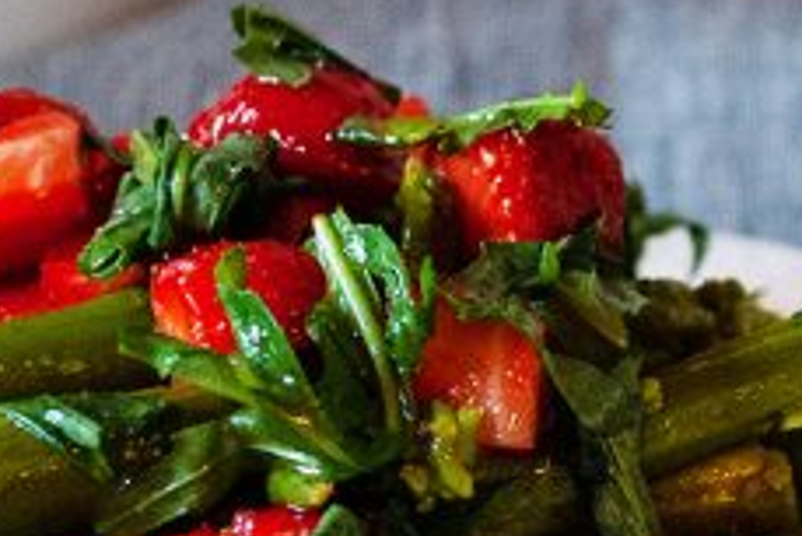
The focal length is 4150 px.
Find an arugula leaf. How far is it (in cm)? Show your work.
Position in the image: (281, 387)
Edge pixels: (148, 334), (386, 464)
Size in the image = sqrt((386 - 148)**2 + (464 - 334)**2) = 271 px
Physical size ~ 3.5 cm
Depth = focal length * physical size / size in the image = 4150 * 3.5 / 271 = 53.6 cm
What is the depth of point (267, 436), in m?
0.539
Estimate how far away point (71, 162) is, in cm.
58.6
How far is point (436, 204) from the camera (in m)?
0.569
